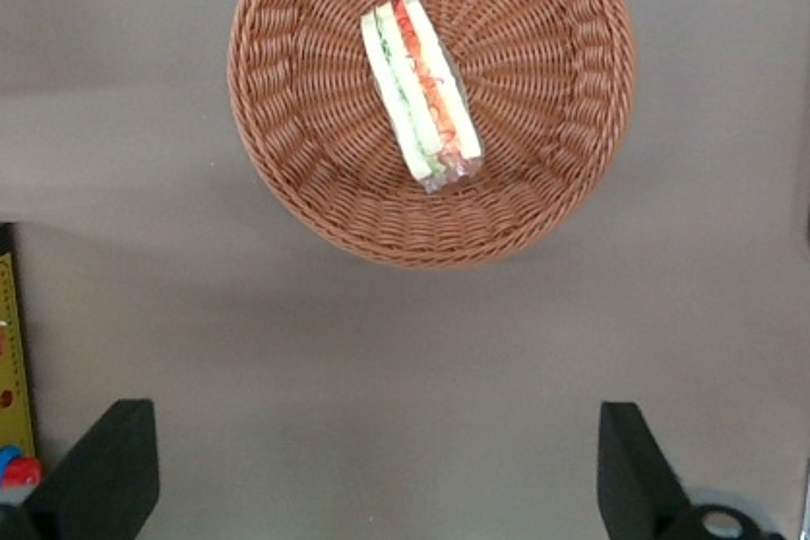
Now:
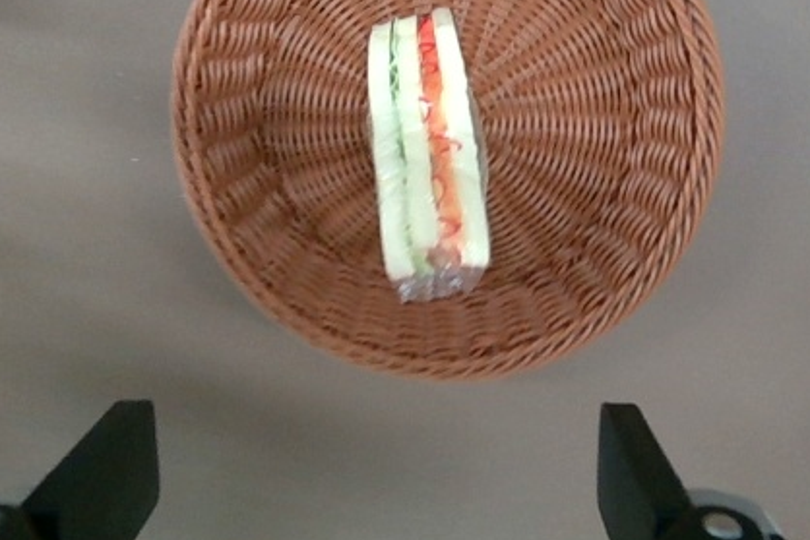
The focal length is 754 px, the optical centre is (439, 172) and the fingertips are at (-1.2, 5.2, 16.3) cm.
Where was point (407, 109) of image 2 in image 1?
[400, 66]
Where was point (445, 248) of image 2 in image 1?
[448, 149]
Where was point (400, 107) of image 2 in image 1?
[394, 66]
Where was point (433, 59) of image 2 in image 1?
[409, 27]
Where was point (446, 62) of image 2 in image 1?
[419, 27]
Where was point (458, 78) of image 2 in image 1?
[430, 35]
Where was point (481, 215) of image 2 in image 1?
[468, 123]
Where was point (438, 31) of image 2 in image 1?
[408, 7]
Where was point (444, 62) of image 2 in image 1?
[418, 27]
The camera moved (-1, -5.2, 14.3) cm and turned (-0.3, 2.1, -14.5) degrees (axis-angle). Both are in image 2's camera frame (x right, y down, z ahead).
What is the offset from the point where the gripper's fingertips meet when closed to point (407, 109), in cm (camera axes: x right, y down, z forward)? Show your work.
Same point in image 1: (400, 66)
Lens distortion: small
Without the rotation = (400, 66) rotated by (0.3, -2.1, 14.5) degrees = (401, 52)
Shift in y = 52 - 109 = -57 px
Pixels from centre = 52 - 172 = -120 px
Depth = (focal length * move down - pixels from centre * move ahead) / shift = (754 * (-5.2) - (-120) * 14.3) / (-57) = (-3920.8 - (-1716)) / (-57) = -2204.8 / (-57) = 38.7 cm
Right of the camera = (x - centre x) * depth / focal length = (407 - 439) * 38.7 / 754 = -1.6 cm
Down from the camera = (y - centre y) * depth / focal length = (109 - 172) * 38.7 / 754 = -3.2 cm
From the fingertips = (right, down, depth) - fingertips = (-1.6, -3.2, 38.7) - (-1.2, 5.2, 16.3) = (-0.4, -8.4, 22.4) cm
Between the fingers? no
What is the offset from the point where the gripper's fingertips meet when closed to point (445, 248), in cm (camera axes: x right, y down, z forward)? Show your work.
Same point in image 1: (448, 149)
Lens distortion: small
Without the rotation = (448, 149) rotated by (0.3, -2.1, 14.5) degrees = (427, 145)
Shift in y = 145 - 248 = -103 px
Pixels from centre = 145 - 172 = -27 px
Depth = (focal length * move down - pixels from centre * move ahead) / shift = (754 * (-5.2) - (-27) * 14.3) / (-103) = (-3920.8 - (-386.1)) / (-103) = -3534.7 / (-103) = 34.3 cm
Right of the camera = (x - centre x) * depth / focal length = (445 - 439) * 34.3 / 754 = 0.3 cm
Down from the camera = (y - centre y) * depth / focal length = (248 - 172) * 34.3 / 754 = 3.5 cm
From the fingertips = (right, down, depth) - fingertips = (0.3, 3.5, 34.3) - (-1.2, 5.2, 16.3) = (1.5, -1.7, 18.0) cm
Between the fingers? no
